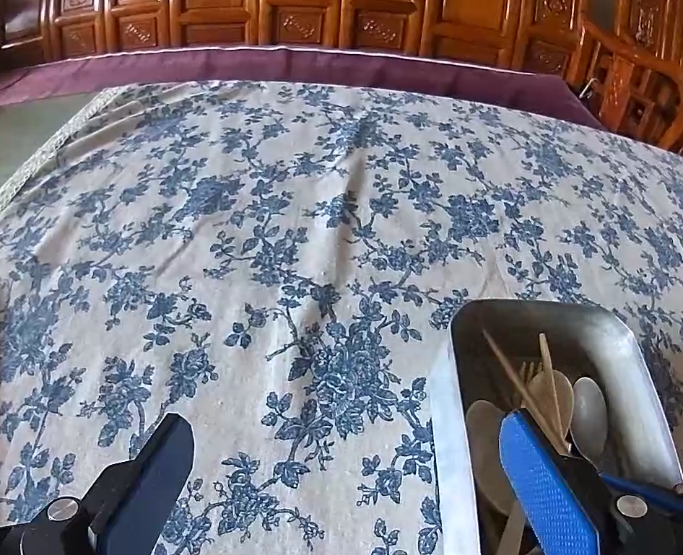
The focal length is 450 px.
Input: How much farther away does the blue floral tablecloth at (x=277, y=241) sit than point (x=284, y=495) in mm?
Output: In this image, the blue floral tablecloth at (x=277, y=241) is behind point (x=284, y=495) by roughly 133mm.
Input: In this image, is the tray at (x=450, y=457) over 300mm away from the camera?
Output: No.
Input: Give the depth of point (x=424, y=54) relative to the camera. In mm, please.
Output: Point (x=424, y=54) sits 1087mm from the camera.
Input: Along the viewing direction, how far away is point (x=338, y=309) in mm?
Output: Measured from the camera, point (x=338, y=309) is 291mm away.
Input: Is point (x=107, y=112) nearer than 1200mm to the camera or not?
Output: Yes.
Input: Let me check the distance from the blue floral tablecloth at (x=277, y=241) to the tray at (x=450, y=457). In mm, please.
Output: The blue floral tablecloth at (x=277, y=241) and the tray at (x=450, y=457) are 207mm apart.
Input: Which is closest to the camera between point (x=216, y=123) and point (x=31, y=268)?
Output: Looking at point (x=216, y=123) and point (x=31, y=268), the camera sits closer to point (x=31, y=268).
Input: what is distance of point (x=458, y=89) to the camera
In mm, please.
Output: The camera is separated from point (x=458, y=89) by 895mm.
